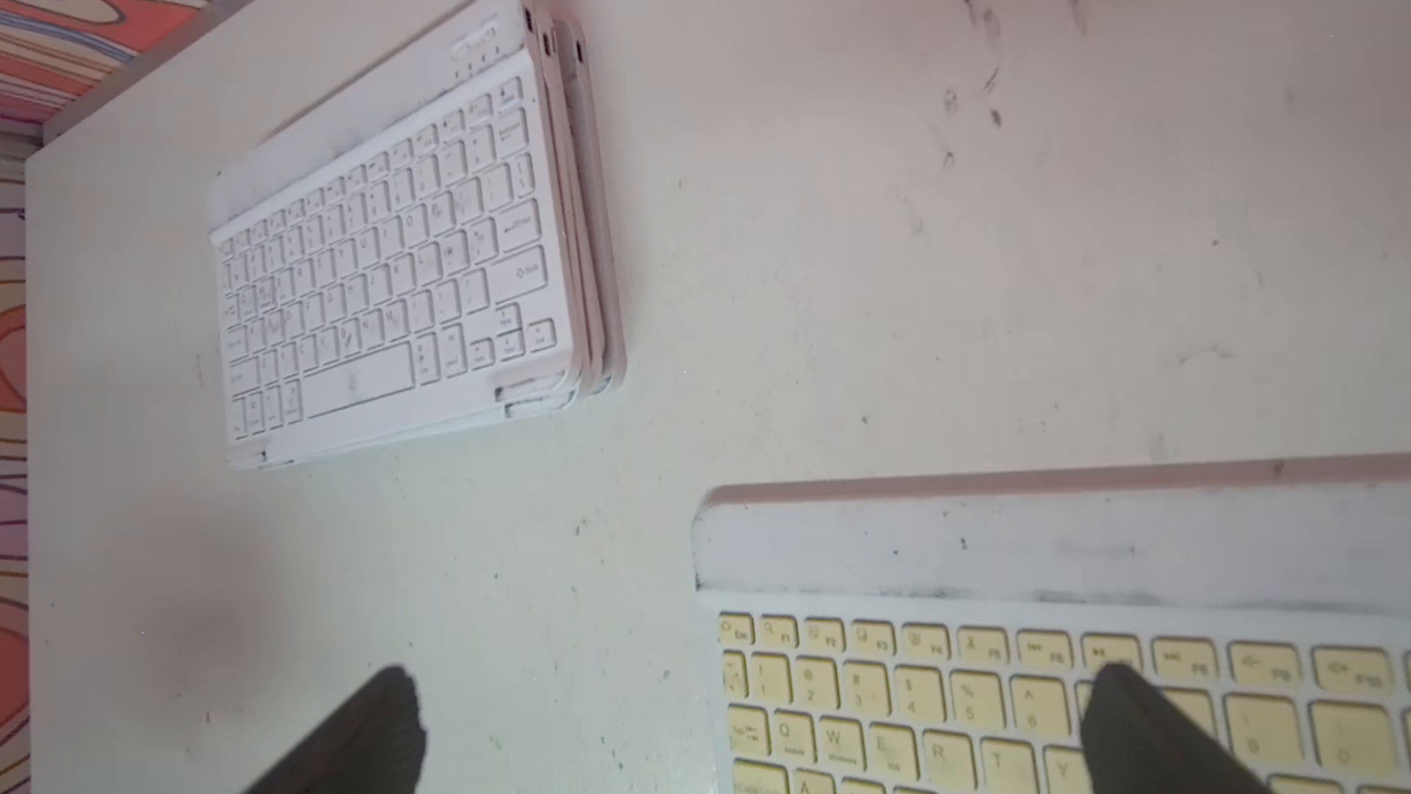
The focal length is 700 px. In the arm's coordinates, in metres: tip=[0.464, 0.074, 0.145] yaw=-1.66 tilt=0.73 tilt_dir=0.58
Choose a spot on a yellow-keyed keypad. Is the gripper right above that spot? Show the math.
Yellow-keyed keypad: pixel (1243, 723)
Spot straight below the gripper: (968, 529)
Offset right in the image ≈ 0.066 m
Offset up in the image ≈ -0.037 m
Image right, in the arm's axes = (cos(yaw), sin(yaw)) = (cos(-1.66), sin(-1.66)) = (-0.089, -0.996)
Image up, in the arm's axes = (-sin(yaw), cos(yaw)) = (0.996, -0.089)
Move = offset right * image right + offset up * image up = 0.066 * (-0.089, -0.996) + (-0.037) * (0.996, -0.089) = (-0.043, -0.062) m
New position = tip + move = (0.464, 0.074) + (-0.043, -0.062) = (0.421, 0.012) m
Length of the move = sqrt((-0.043)^2 + (-0.062)^2) = 0.075 m
Lined up (within 0.02 m)? 0.075 >= 0.02, so no
